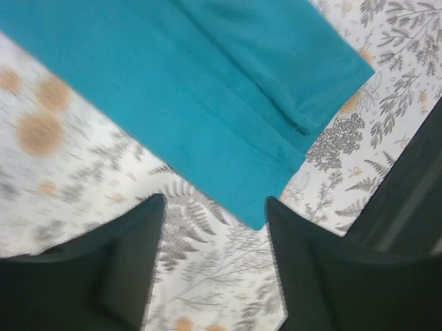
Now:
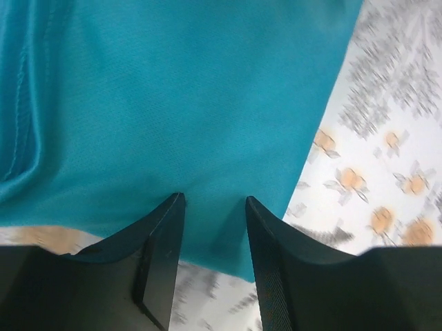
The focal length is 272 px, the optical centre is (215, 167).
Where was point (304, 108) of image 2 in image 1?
[212, 58]
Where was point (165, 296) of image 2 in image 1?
on the gripper
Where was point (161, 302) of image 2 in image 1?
on the gripper
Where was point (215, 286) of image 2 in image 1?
[142, 153]
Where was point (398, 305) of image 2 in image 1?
on the gripper
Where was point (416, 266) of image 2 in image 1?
on the gripper
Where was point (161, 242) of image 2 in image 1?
on the gripper
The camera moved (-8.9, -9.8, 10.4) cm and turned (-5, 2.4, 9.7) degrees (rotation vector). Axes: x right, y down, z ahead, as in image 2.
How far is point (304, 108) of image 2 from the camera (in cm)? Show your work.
Match in image 1: (212, 58)
Lens distortion: small
With the camera's turn undone = (212, 58) rotated by (5, -2.4, -9.7) degrees = (179, 32)
Shift in x = 179 - 304 = -125 px
Pixels from centre = 179 - 215 = -36 px
Depth = (focal length * move right - pixels from centre * move ahead) / shift = (272 * (-8.9) - (-36) * 10.4) / (-125) = (-2420.8 - (-374.4)) / (-125) = -2046.4 / (-125) = 16.4 cm
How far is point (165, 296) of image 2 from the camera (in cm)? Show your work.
Match in image 1: it moves with the camera, so can't triangulate
Estimated depth: about 9.8 cm
